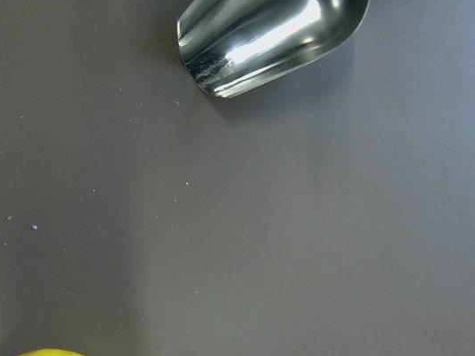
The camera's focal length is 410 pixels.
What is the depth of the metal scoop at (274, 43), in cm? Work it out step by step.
Actual size ≈ 12.0 cm
Endpoints: (177, 43), (340, 43)
Size in the image = 340 - 177 = 163 px
Distance = focal length × actual size / size in the image = 410 × 12.0 / 163 = 30.2 cm
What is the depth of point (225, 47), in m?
0.30
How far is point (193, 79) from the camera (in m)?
0.32
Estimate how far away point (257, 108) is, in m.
0.33
